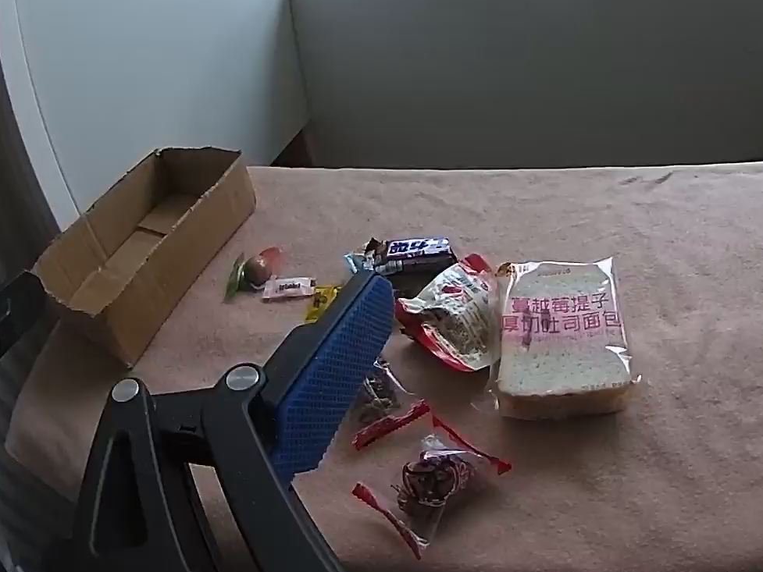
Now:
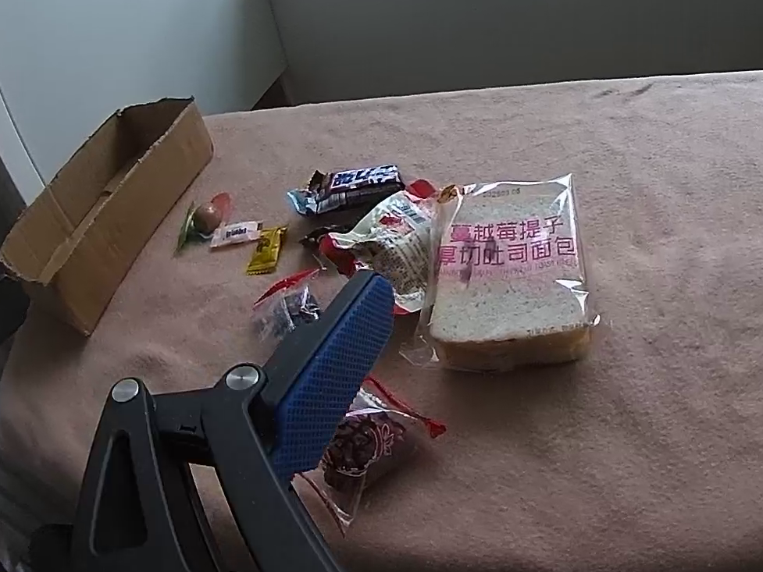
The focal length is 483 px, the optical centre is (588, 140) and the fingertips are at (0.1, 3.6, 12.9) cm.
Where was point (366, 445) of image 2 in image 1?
[446, 480]
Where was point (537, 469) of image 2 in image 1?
[588, 498]
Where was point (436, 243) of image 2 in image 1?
[495, 312]
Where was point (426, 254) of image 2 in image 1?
[484, 320]
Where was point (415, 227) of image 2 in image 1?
[473, 296]
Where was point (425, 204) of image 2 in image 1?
[480, 277]
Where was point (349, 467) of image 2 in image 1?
[430, 499]
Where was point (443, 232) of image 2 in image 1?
[502, 303]
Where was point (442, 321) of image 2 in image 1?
[508, 379]
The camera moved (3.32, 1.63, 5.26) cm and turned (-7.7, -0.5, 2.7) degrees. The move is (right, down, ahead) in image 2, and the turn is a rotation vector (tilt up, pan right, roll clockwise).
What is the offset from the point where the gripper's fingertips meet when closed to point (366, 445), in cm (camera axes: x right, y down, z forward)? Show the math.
Match in image 1: (446, 480)
Lens distortion: too large to triangulate
Depth ≈ 16.1 cm
Right of the camera ≈ -9.6 cm
Down from the camera ≈ 13.2 cm
From the fingertips = (right, down, depth) - fingertips = (-9.6, 13.2, 16.1) - (0.1, 3.6, 12.9) = (-9.7, 9.6, 3.2) cm
Between the fingers? no
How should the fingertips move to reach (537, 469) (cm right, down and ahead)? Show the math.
Match in image 1: (588, 498)
Lens distortion: too large to triangulate
Depth ≈ 18.0 cm
Right of the camera ≈ -2.3 cm
Down from the camera ≈ 14.9 cm
From the fingertips = (right, down, depth) - fingertips = (-2.3, 14.9, 18.0) - (0.1, 3.6, 12.9) = (-2.4, 11.3, 5.1) cm
Between the fingers? no
